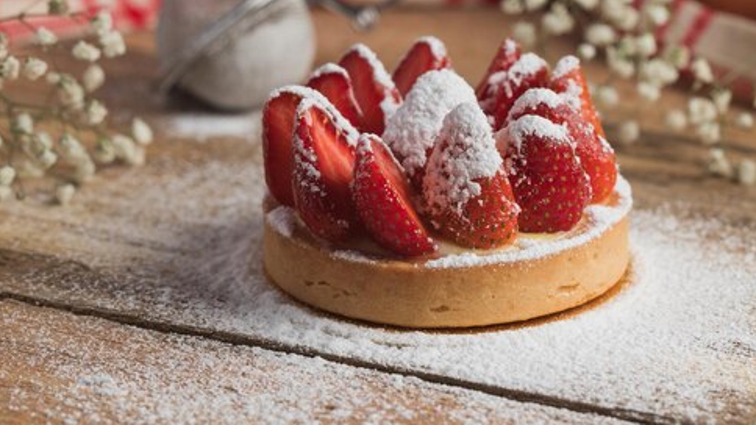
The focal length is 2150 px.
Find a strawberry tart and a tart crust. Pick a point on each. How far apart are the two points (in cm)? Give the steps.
Strawberry tart: pixel (441, 191), depth: about 47.3 cm
Tart crust: pixel (455, 272), depth: about 47.6 cm
Offset in the image plane: about 1.8 cm
Depth offset = 47.6 - 47.3 = 0.3 cm
Distance = sqrt(offset in the image plane^2 + depth offset^2) = sqrt(1.8^2 + 0.3^2) = 1.8 cm
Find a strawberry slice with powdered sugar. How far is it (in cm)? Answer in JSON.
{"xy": [324, 169], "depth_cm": 48.0}
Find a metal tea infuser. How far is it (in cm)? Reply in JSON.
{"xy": [272, 14], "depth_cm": 62.7}
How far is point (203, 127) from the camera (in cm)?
61.8
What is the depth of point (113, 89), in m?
0.651
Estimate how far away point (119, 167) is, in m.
0.582
